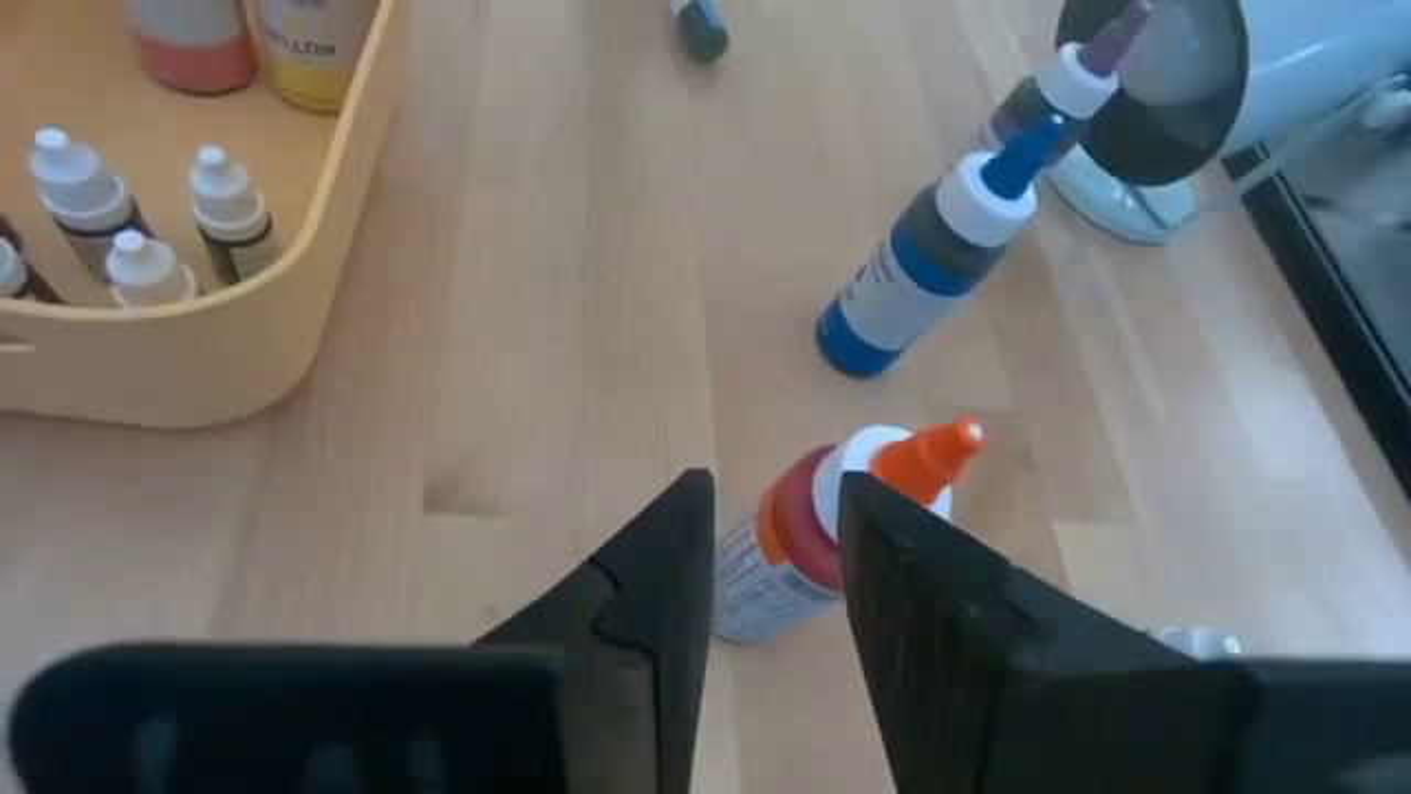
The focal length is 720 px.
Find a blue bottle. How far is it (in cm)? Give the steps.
Position in the image: (938, 254)
Opposite edges: (840, 369), (1049, 118)
Size in the image = √((1049 - 840)² + (369 - 118)²) = 327 px
Actual size ≈ 11.2 cm
Depth = focal length × actual size / size in the image = 720 × 11.2 / 327 = 24.7 cm
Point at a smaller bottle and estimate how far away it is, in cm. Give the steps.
Position in the image: (228, 201)
Opposite edges: (196, 225), (260, 196)
Size in the image = √((260 - 196)² + (225 - 196)²) = 70 px
Actual size ≈ 1.9 cm
Depth = focal length × actual size / size in the image = 720 × 1.9 / 70 = 19.5 cm
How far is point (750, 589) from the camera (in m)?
0.187
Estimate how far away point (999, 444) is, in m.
0.293
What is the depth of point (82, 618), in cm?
16.9
